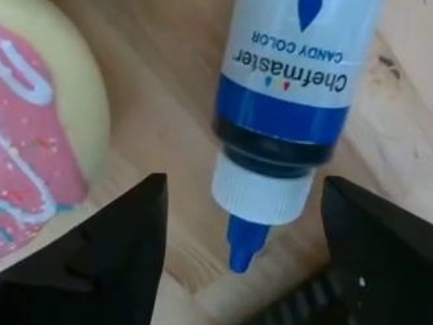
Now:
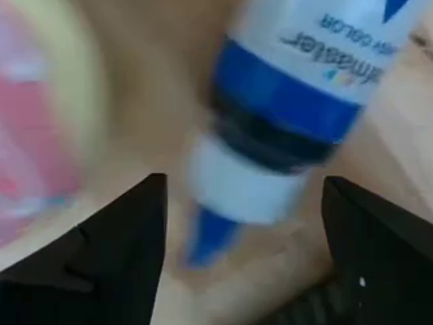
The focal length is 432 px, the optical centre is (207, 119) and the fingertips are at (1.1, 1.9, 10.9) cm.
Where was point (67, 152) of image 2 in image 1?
[74, 163]
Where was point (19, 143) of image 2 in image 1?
[30, 156]
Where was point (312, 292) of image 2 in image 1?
[298, 291]
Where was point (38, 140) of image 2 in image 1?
[48, 153]
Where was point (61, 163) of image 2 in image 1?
[68, 173]
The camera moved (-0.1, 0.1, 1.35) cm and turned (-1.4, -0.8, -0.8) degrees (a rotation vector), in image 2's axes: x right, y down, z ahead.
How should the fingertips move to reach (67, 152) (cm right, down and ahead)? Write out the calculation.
Same point in image 1: (74, 163)
Lens distortion: small
Corrected for the turn = (74, 163) rotated by (1.4, 0.8, 0.8) degrees = (80, 150)
Parallax in x = 80 - 67 = 13 px
Pixels from centre = 80 - 207 = -127 px
Depth = (focal length * move right - pixels from centre * move ahead) / parallax = (432 * (-0.1) - (-127) * 1.35) / 13 = (-43.2 - (-171.45)) / 13 = 128.25 / 13 = 9.9 cm
Right of the camera = (x - centre x) * depth / focal length = (67 - 207) * 9.9 / 432 = -3.2 cm
Down from the camera = (y - centre y) * depth / focal length = (152 - 119) * 9.9 / 432 = 0.8 cm
Offset = (right, down, depth) - fingertips = (-3.2, 0.8, 9.9) - (1.1, 1.9, 10.9) = (-4.3, -1.1, -1.0) cm
Is that point where the fingertips would close? maybe
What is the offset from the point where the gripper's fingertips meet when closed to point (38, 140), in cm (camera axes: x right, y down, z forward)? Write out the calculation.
Same point in image 1: (48, 153)
Lens distortion: small
Corrected for the turn = (48, 153) rotated by (1.4, 0.8, 0.8) degrees = (55, 140)
Parallax in x = 55 - 38 = 17 px
Pixels from centre = 55 - 207 = -152 px
Depth = (focal length * move right - pixels from centre * move ahead) / parallax = (432 * (-0.1) - (-152) * 1.35) / 17 = (-43.2 - (-205.2)) / 17 = 162 / 17 = 9.5 cm
Right of the camera = (x - centre x) * depth / focal length = (38 - 207) * 9.5 / 432 = -3.7 cm
Down from the camera = (y - centre y) * depth / focal length = (140 - 119) * 9.5 / 432 = 0.5 cm
Offset = (right, down, depth) - fingertips = (-3.7, 0.5, 9.5) - (1.1, 1.9, 10.9) = (-4.8, -1.4, -1.4) cm
Is that point where the fingertips would close? maybe
